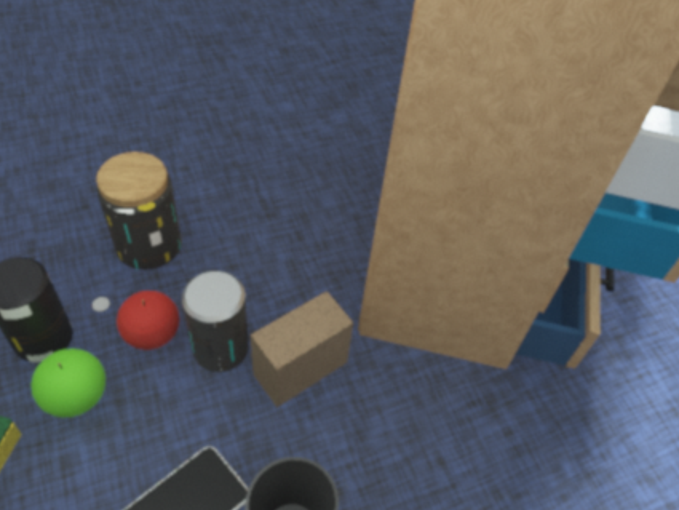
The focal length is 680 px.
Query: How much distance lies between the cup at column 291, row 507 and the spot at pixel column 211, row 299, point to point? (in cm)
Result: 23.5 centimetres
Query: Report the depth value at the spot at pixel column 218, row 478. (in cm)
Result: 74.0 centimetres
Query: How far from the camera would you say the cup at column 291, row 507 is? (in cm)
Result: 73.0 centimetres
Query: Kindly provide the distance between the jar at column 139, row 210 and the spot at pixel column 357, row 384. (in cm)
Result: 32.7 centimetres
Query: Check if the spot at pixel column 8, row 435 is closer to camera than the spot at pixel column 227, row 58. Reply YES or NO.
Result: YES
